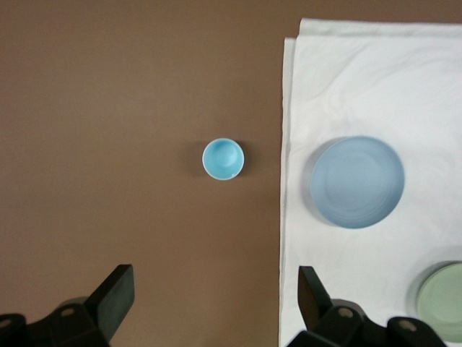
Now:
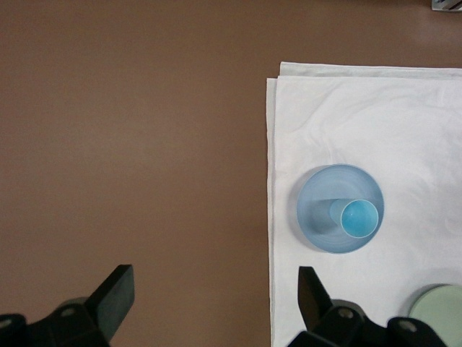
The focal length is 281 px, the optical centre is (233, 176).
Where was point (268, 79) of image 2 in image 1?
[287, 39]
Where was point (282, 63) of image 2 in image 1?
[303, 20]
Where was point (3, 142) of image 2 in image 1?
[5, 108]
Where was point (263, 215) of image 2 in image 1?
[276, 187]
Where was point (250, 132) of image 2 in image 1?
[264, 100]
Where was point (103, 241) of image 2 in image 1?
[113, 210]
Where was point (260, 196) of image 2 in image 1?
[274, 168]
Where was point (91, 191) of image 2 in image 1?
[98, 160]
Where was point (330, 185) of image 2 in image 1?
[348, 158]
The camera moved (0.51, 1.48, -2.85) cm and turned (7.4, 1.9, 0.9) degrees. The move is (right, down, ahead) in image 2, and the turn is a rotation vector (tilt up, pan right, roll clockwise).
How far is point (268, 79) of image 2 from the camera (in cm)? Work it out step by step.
In image 1: (287, 39)
Lens distortion: small
Corrected for the turn = (287, 39) rotated by (-7.4, -1.9, -0.9) degrees = (273, 81)
Shift in x = 273 - 268 = 5 px, too small to triangulate
Estimated depth: about 61.5 cm
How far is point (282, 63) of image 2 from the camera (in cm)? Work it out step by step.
In image 1: (303, 20)
Lens distortion: small
Corrected for the turn = (303, 20) rotated by (-7.4, -1.9, -0.9) degrees = (287, 65)
Shift in x = 287 - 282 = 5 px, too small to triangulate
Estimated depth: about 61.4 cm
